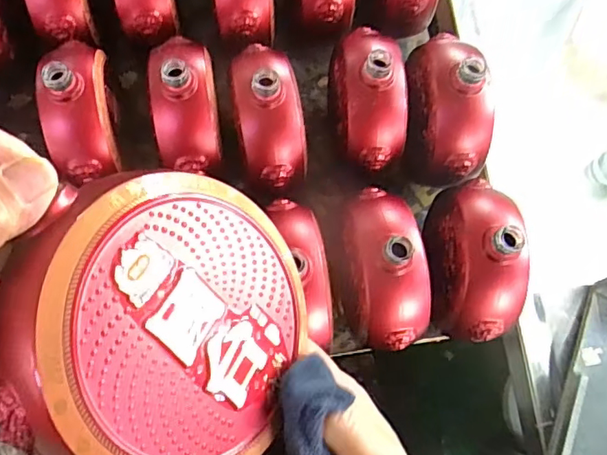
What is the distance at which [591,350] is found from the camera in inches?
26.67

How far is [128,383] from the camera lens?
0.202 meters

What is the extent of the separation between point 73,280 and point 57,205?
34 millimetres

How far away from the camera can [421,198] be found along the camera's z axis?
60.5 cm

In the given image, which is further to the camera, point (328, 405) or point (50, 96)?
point (50, 96)

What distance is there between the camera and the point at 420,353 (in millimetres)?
1266

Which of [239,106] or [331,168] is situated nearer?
[239,106]

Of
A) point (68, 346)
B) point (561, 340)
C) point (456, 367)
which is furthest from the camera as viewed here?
point (456, 367)

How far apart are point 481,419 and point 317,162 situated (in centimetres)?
81.5

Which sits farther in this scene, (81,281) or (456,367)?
(456,367)

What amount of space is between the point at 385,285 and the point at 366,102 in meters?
0.163

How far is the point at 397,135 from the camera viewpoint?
503 mm

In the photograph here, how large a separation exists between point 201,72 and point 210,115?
3.7 centimetres

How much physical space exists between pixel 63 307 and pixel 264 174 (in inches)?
12.51

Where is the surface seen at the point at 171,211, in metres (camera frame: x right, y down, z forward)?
(-0.054, -0.007, 0.225)

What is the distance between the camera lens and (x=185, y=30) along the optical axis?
2.224 ft

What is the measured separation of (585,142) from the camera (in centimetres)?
79.9

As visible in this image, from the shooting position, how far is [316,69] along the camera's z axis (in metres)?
0.633

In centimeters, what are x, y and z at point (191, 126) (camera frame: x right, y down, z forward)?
(-10.0, -9.0, 48.6)

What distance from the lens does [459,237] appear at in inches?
18.53

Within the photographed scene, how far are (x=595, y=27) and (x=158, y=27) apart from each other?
631 millimetres

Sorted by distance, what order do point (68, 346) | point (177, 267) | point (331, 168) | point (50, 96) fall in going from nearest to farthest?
point (68, 346)
point (177, 267)
point (50, 96)
point (331, 168)

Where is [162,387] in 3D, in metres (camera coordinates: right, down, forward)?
(-0.055, 0.062, 0.211)
